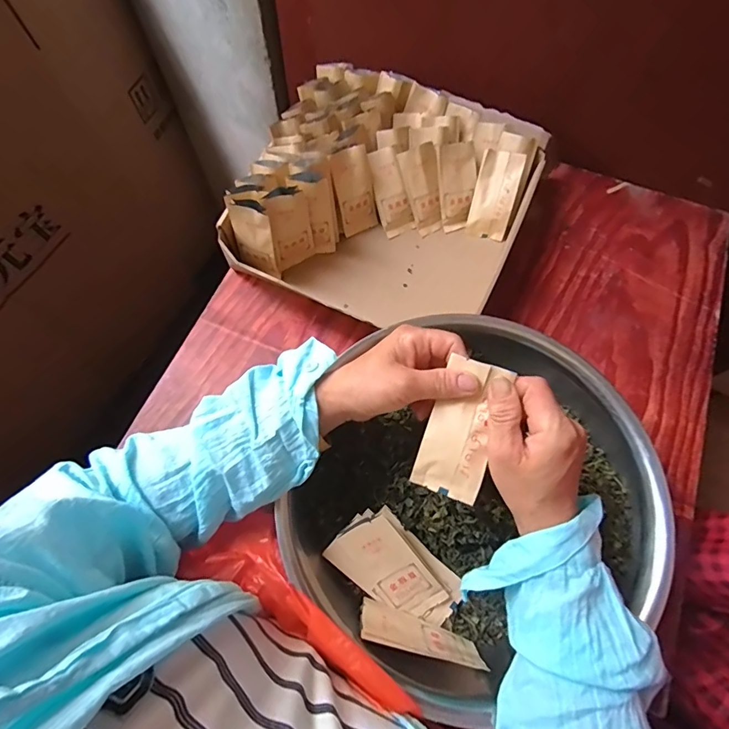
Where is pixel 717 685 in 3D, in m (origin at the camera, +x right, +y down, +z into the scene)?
(0.354, 0.321, 0.437)

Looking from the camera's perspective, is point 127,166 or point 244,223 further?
point 127,166

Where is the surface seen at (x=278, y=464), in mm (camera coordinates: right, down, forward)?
(-69, 80, 349)

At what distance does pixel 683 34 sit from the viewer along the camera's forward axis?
0.586 metres

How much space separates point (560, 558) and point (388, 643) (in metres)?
0.159

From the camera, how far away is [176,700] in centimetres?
22.8

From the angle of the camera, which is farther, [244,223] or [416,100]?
[416,100]

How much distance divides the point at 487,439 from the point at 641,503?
6.95 inches

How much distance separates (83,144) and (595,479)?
90.3cm

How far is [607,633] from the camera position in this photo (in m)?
0.292

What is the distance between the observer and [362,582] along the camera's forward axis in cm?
40.9

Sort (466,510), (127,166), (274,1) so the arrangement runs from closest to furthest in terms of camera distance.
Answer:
(466,510) < (274,1) < (127,166)

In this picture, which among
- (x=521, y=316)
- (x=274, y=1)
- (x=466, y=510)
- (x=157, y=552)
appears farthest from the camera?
(x=274, y=1)

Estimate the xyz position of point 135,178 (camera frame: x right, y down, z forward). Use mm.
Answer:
(-441, -358, 840)

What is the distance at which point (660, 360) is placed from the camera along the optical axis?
53.3 cm

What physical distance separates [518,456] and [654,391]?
0.316 meters

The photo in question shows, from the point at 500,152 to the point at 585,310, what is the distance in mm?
227

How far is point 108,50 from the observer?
712mm

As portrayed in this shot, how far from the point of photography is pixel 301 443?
34.9cm

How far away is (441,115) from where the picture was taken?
0.564 meters

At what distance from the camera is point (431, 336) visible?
34.3cm

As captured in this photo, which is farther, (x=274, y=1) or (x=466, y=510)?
(x=274, y=1)
